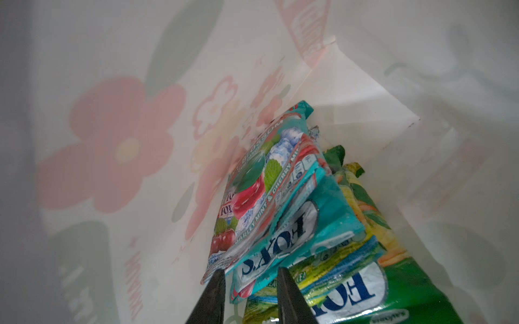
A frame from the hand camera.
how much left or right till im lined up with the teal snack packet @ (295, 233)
3.1 cm to the right

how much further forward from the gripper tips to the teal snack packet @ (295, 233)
3.0 cm

